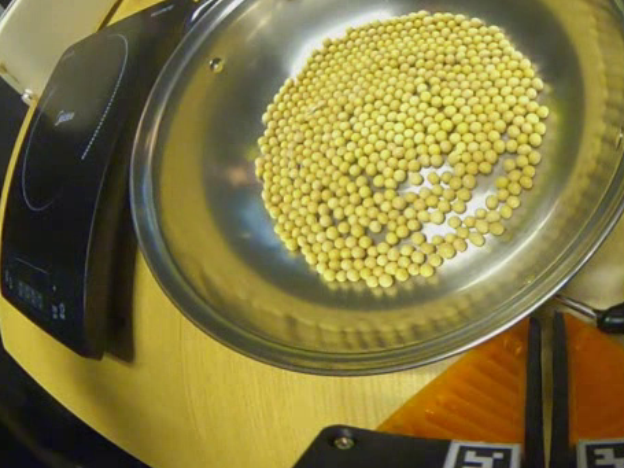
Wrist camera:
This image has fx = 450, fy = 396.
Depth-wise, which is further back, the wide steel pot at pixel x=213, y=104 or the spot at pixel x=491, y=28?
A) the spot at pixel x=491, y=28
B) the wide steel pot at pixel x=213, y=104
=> B
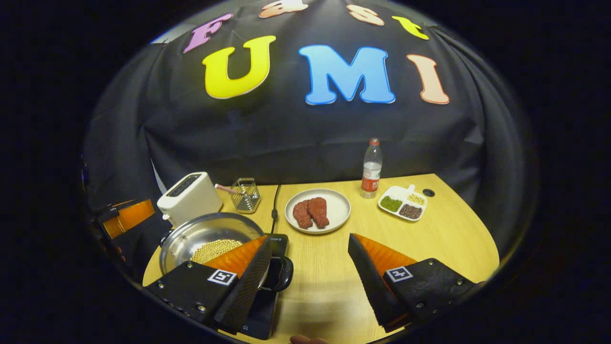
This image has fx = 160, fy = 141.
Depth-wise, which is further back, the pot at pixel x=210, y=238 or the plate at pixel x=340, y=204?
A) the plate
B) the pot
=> A
